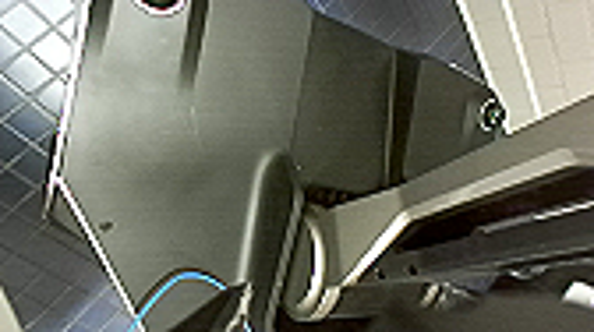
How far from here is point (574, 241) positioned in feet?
0.554

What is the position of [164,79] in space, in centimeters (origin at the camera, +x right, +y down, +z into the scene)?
(-12.6, -9.3, 30.9)

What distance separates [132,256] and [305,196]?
21.6cm

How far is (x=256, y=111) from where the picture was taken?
35.7cm

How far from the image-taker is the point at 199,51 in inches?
12.74

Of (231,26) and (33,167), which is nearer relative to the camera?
(231,26)

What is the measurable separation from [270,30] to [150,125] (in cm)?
17.1

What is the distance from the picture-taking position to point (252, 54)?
351 millimetres

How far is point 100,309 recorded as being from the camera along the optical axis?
594 mm

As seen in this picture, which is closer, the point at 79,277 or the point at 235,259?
the point at 235,259

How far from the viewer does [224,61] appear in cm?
33.7

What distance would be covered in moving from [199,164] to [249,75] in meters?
0.112

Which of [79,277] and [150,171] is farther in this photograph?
[79,277]

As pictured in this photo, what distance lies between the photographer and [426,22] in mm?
822

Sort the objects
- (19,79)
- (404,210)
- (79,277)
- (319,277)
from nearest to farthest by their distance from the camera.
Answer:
(404,210)
(319,277)
(19,79)
(79,277)

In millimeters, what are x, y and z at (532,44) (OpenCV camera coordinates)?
(630, -342, 826)

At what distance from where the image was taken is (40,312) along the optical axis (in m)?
0.548

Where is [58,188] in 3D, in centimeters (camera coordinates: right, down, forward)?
(-20.8, 1.4, 27.9)

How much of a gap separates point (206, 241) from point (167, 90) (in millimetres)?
162

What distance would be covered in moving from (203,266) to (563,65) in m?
0.996

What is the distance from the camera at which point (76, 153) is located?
0.911 feet

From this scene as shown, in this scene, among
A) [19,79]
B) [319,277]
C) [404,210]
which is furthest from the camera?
[19,79]

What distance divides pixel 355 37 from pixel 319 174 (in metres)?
0.217
